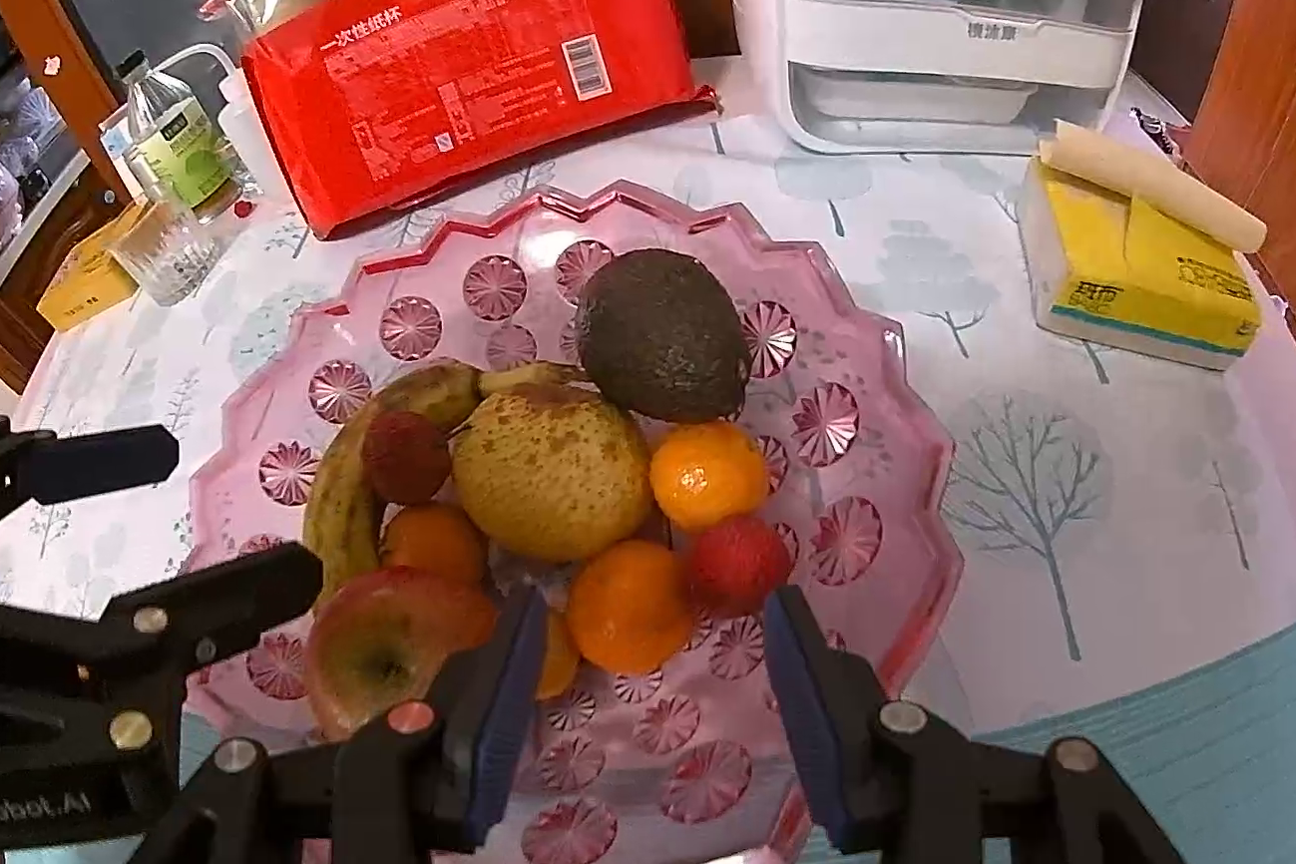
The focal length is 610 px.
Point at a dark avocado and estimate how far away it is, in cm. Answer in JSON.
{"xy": [661, 338], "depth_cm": 18.5}
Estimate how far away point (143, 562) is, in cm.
26.7
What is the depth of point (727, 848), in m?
0.124
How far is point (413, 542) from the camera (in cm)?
20.4
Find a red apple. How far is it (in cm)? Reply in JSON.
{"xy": [382, 643], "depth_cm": 14.4}
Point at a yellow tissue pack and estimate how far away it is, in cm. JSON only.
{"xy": [1140, 263], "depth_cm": 21.1}
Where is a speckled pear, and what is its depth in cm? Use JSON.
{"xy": [552, 473], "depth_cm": 18.9}
